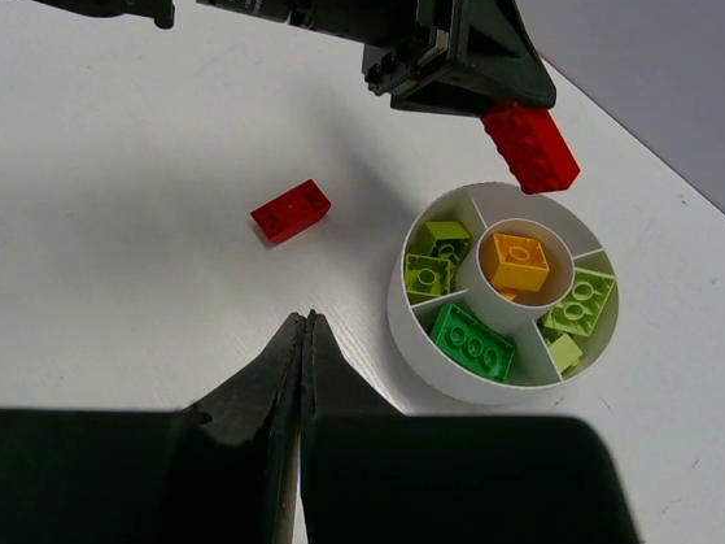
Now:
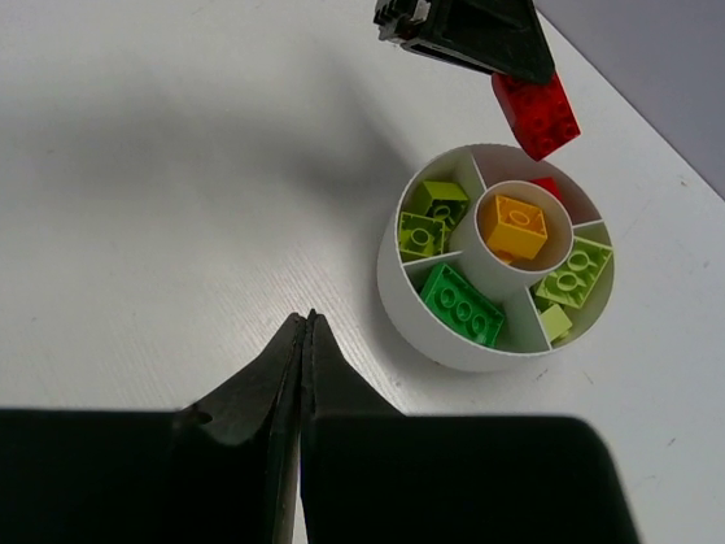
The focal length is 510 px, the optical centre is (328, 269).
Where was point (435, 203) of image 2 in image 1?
[438, 242]
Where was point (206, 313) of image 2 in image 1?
[224, 362]
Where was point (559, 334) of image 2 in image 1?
[570, 363]
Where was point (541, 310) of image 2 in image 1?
[550, 342]
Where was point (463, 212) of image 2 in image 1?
[467, 249]
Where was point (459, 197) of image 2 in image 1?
[462, 236]
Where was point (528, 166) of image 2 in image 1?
[525, 203]
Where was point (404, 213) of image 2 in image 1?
[409, 255]
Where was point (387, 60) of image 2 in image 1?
[383, 104]
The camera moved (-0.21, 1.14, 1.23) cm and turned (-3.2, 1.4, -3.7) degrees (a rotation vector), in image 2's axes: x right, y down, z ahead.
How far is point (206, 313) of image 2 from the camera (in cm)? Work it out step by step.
In image 1: (224, 362)
Lens distortion: small
Corrected for the turn = (224, 362) rotated by (3.2, -1.4, 3.7) degrees = (207, 326)
Shift in y = 326 - 313 = 13 px
Pixels from centre = 326 - 269 = 57 px
Depth = (focal length * move down - pixels from centre * move ahead) / shift = (510 * 1.14 - 57 * 1.23) / 13 = (581.4 - 70.11) / 13 = 511.29 / 13 = 39.3 cm
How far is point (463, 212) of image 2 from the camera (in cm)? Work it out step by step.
In image 1: (467, 249)
Lens distortion: small
Corrected for the turn = (467, 249) rotated by (3.2, -1.4, 3.7) degrees = (456, 229)
Shift in y = 229 - 212 = 17 px
Pixels from centre = 229 - 269 = -40 px
Depth = (focal length * move down - pixels from centre * move ahead) / shift = (510 * 1.14 - (-40) * 1.23) / 17 = (581.4 - (-49.2)) / 17 = 630.6 / 17 = 37.1 cm
